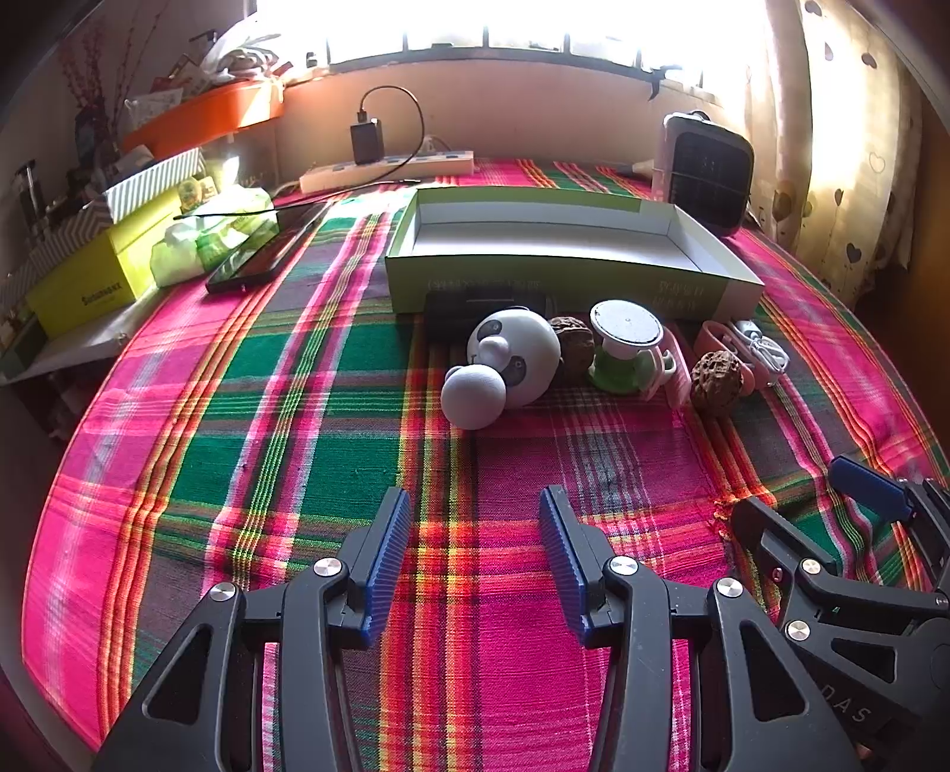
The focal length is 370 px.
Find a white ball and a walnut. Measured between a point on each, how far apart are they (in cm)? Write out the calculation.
White ball: at (473, 392), depth ≈ 13.5 cm
Walnut: at (717, 373), depth ≈ 13.7 cm
Offset across the image ≈ 10.9 cm
Depth offset = 13.7 − 13.5 = 0.2 cm
Distance = √(offset across the image² + depth offset²) = √(10.9² + 0.2²) = 10.9 cm
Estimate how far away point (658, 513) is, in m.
0.121
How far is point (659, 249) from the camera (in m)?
0.272
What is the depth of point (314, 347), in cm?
18.7
